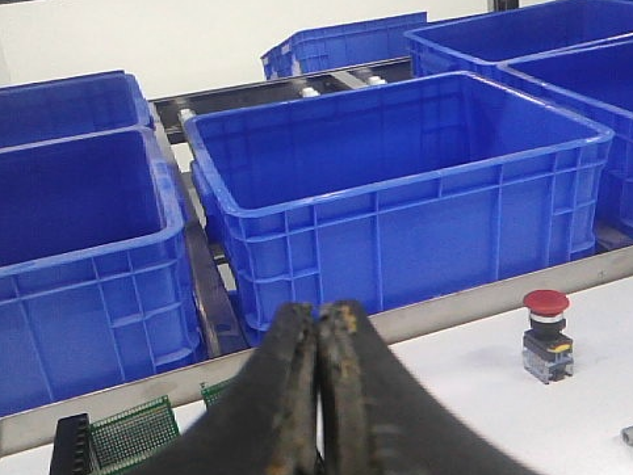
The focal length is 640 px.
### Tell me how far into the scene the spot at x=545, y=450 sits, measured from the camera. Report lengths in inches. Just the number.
20.5

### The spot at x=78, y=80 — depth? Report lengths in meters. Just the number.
1.092

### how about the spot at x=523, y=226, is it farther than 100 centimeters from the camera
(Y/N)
N

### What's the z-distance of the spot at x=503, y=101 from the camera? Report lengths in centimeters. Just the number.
86.1

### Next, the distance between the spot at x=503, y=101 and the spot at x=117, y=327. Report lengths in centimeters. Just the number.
57.4

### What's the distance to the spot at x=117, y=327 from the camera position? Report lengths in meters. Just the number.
0.593

